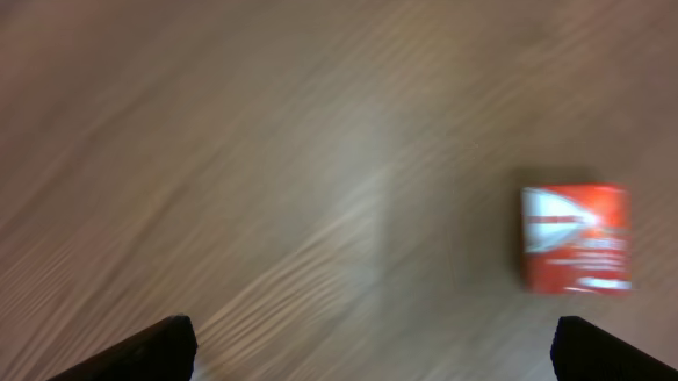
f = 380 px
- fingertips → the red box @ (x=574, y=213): 26.1 cm
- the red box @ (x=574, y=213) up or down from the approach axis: down
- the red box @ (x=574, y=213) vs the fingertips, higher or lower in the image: higher
